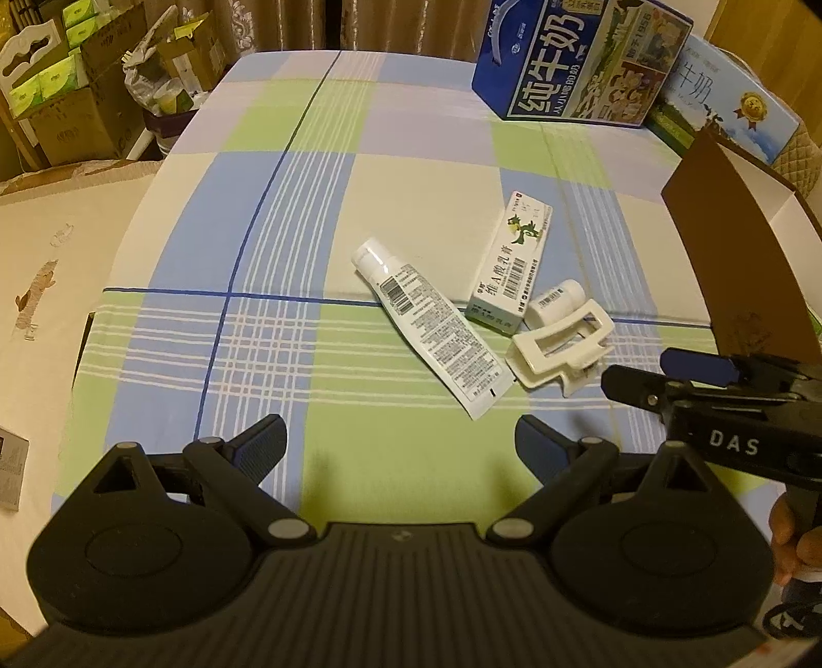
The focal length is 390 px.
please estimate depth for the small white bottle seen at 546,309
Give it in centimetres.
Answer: The camera is 26.0 centimetres from the small white bottle seen at 546,309.
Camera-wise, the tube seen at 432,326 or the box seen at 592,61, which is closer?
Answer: The tube is in front.
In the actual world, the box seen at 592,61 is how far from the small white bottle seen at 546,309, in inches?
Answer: They're about 13.9 inches apart.
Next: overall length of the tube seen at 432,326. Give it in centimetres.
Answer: Around 14.0 centimetres long.
